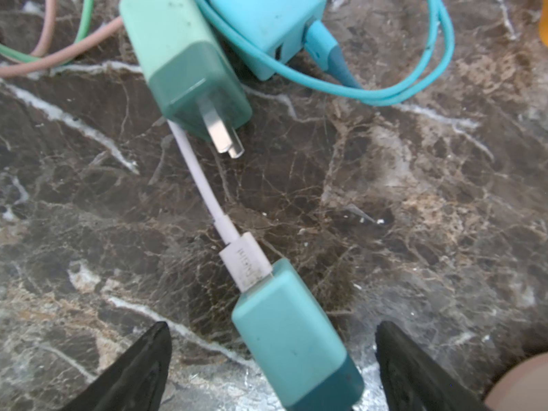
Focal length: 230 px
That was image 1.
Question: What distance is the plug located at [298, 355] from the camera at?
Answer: ~0.074 metres

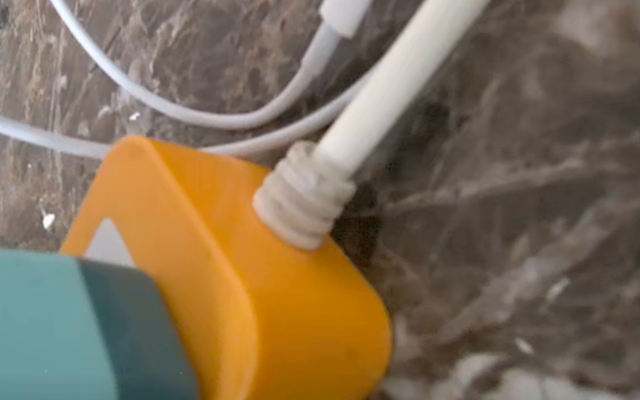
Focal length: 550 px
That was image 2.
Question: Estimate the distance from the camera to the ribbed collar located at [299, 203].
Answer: ~0.082 metres

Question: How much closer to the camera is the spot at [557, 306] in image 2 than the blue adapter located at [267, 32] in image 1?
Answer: 0.021 metres

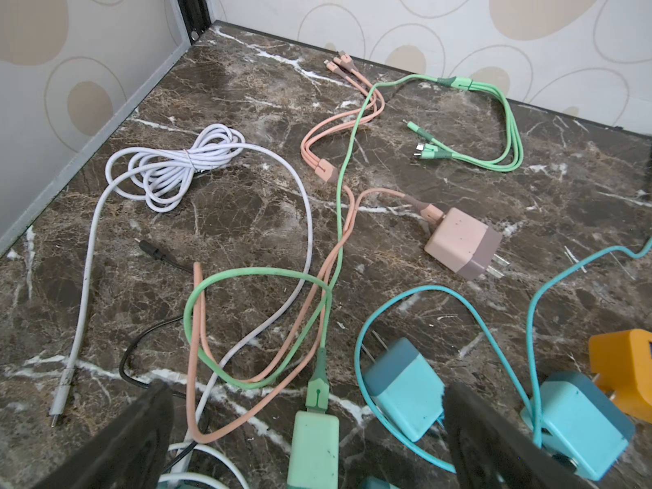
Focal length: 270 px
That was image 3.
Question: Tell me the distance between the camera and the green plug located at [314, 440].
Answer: ~0.153 metres

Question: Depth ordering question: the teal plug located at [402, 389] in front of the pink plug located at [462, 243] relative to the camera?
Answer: yep

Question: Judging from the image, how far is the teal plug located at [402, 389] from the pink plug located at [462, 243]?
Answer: ~0.119 metres

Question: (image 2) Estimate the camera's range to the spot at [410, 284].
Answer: ~0.087 metres

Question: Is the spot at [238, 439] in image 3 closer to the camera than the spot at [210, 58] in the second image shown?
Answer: nope

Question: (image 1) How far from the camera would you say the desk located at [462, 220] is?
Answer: ~0.117 metres

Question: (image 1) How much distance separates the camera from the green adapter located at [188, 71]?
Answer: ~0.077 metres

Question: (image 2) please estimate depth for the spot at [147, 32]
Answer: ~0.142 metres

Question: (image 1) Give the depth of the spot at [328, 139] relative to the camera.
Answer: ~0.119 metres

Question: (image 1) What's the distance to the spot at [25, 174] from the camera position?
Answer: ~0.116 metres

